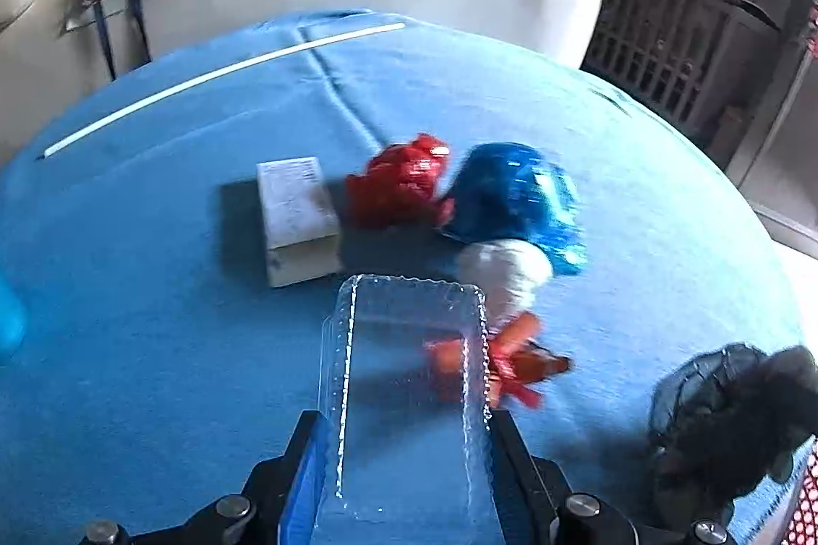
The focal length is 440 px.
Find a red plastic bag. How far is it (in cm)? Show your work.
Position in the image: (403, 178)
Endpoints: (345, 186), (441, 177)
Apparent size = √((441 − 345)² + (186 − 177)²) = 96 px
Actual size ≈ 6.6 cm
Depth = focal length × actual size / apparent size = 440 × 6.6 / 96 = 30.2 cm
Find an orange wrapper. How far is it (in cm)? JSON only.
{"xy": [511, 363], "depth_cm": 21.9}
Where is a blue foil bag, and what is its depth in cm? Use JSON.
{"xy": [518, 204], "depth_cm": 23.2}
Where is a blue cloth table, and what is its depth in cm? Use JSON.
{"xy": [150, 283], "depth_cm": 25.6}
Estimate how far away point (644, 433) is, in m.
0.222
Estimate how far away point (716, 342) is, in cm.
27.1
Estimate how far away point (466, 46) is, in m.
0.595
